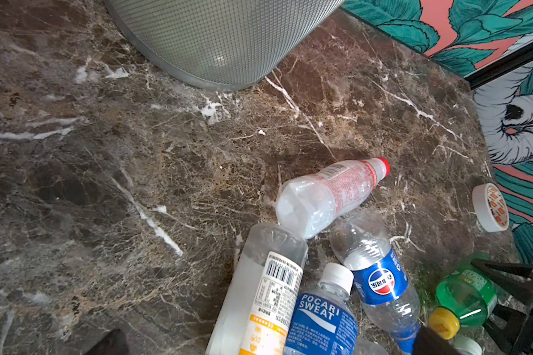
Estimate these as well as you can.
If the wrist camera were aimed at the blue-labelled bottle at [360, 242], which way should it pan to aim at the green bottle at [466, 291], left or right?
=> right
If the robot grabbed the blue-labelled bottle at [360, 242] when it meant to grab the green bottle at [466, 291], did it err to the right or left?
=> left
